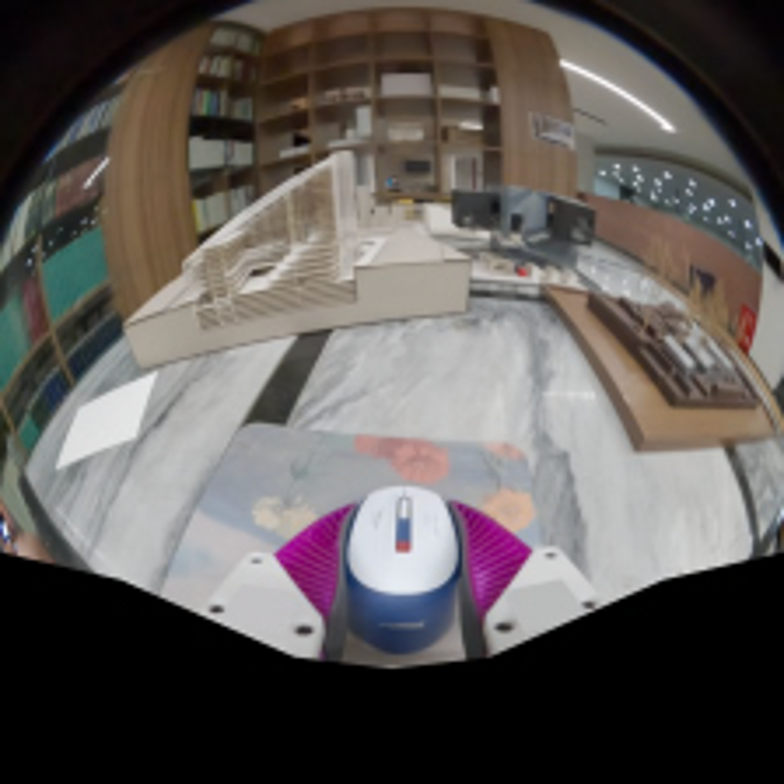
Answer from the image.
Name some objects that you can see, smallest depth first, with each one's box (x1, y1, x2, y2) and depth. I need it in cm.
floral mouse pad: [161, 424, 542, 609], 22.0 cm
white architectural model: [126, 150, 472, 368], 35.9 cm
black computer monitor: [550, 196, 595, 245], 46.7 cm
black computer monitor: [452, 189, 500, 231], 60.2 cm

